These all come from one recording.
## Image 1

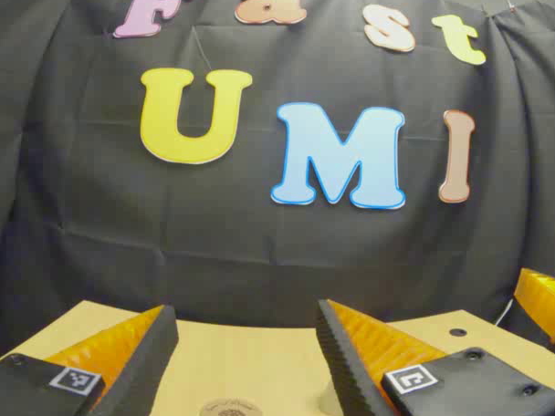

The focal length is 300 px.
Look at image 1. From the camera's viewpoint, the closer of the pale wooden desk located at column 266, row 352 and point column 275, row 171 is the pale wooden desk located at column 266, row 352.
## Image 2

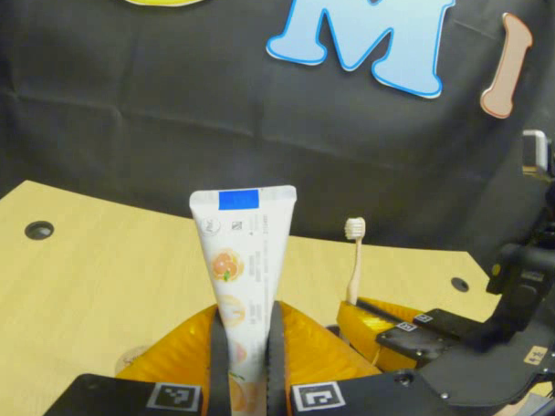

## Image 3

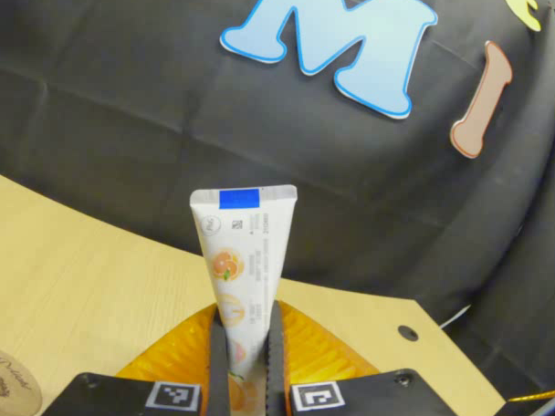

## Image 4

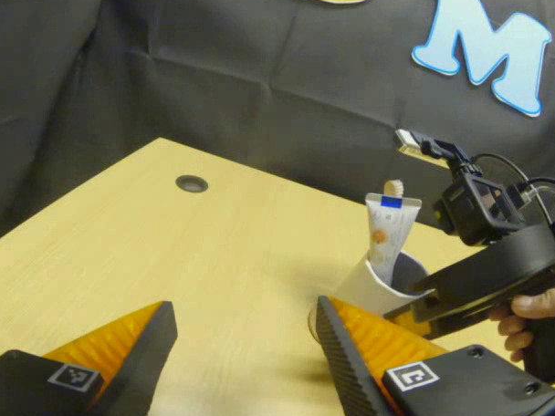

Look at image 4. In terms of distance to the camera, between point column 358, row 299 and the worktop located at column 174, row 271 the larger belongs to the worktop located at column 174, row 271.
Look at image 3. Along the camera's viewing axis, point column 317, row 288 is 0.627 meters out.
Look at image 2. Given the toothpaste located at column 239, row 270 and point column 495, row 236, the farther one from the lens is point column 495, row 236.
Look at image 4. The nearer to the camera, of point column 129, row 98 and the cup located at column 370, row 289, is the cup located at column 370, row 289.
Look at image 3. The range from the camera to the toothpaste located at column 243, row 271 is 0.100 meters.
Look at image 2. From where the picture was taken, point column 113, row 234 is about 0.515 meters away.
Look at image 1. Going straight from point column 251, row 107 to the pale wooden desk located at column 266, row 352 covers 0.814 meters.
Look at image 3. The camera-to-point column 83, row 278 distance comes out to 0.326 meters.
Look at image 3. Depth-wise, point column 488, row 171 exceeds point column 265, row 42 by 0.171 meters.
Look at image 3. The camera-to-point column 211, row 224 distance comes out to 0.093 meters.
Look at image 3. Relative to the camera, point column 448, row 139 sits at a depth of 0.599 meters.
